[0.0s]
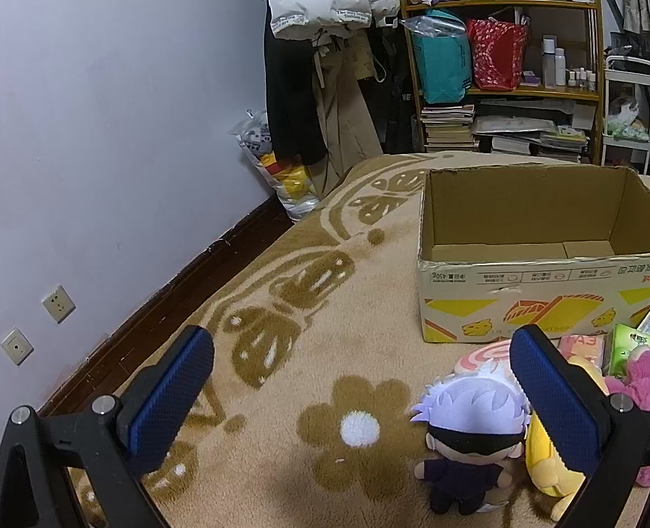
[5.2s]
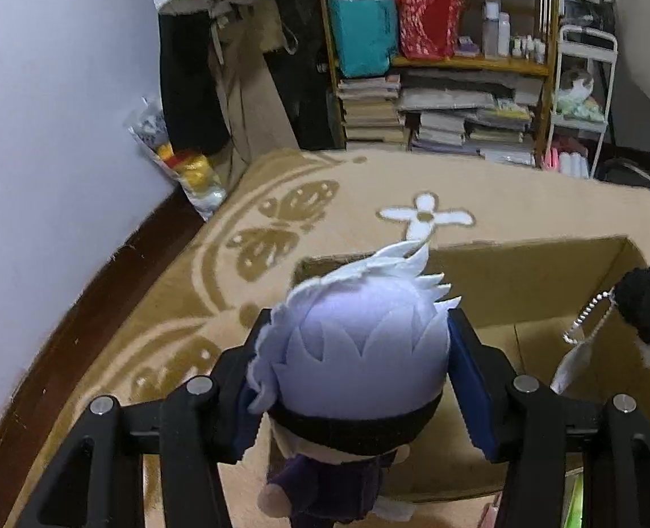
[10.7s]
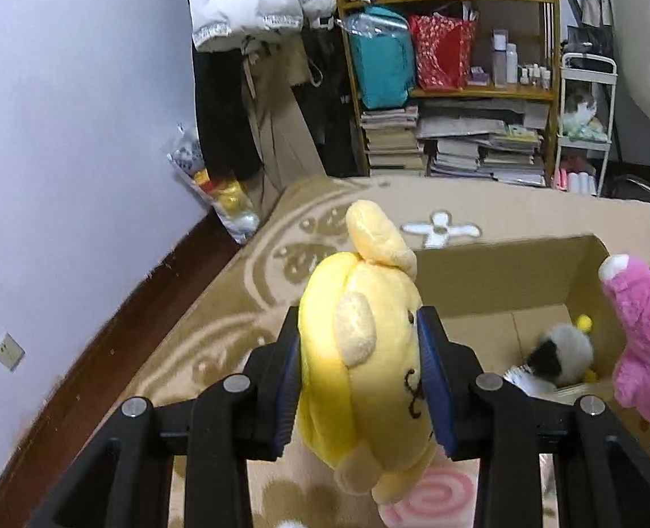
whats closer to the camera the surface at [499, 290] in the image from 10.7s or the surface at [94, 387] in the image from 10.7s the surface at [499, 290] in the image from 10.7s
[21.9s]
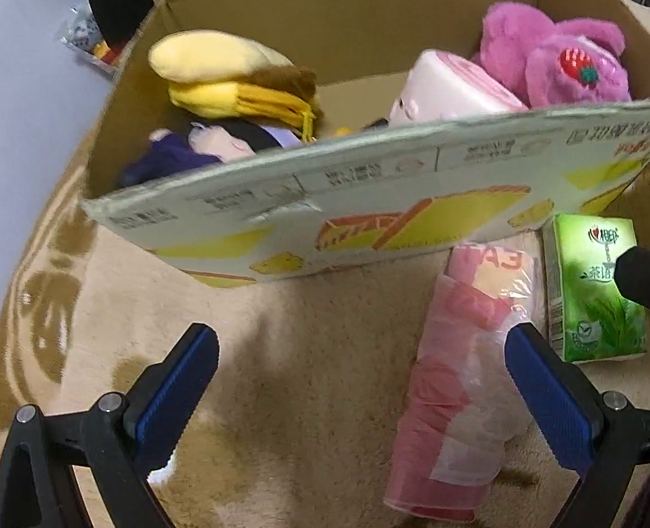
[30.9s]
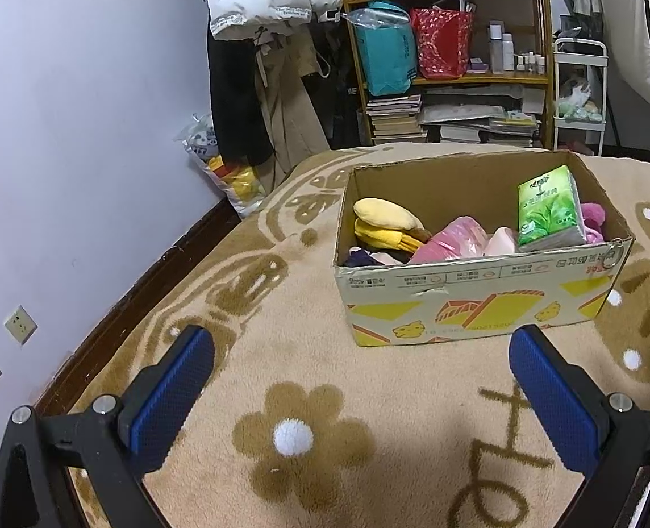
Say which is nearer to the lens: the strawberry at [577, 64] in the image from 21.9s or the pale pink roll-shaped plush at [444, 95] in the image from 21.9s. the strawberry
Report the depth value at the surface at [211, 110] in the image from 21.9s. 15.2 cm
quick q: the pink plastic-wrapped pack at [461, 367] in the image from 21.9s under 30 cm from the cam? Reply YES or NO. YES
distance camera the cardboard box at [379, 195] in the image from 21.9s 11.4 cm
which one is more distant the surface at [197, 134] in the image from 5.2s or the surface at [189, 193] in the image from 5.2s the surface at [189, 193] in the image from 5.2s
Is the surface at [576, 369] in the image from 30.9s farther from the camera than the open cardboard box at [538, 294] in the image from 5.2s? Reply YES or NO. NO
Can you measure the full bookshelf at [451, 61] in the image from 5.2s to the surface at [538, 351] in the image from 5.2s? 91.3 cm
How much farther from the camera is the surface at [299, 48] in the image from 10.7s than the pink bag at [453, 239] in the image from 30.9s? 69.5 cm
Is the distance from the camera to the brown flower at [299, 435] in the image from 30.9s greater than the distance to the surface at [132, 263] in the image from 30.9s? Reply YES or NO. NO
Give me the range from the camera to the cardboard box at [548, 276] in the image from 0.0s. 22.7 cm
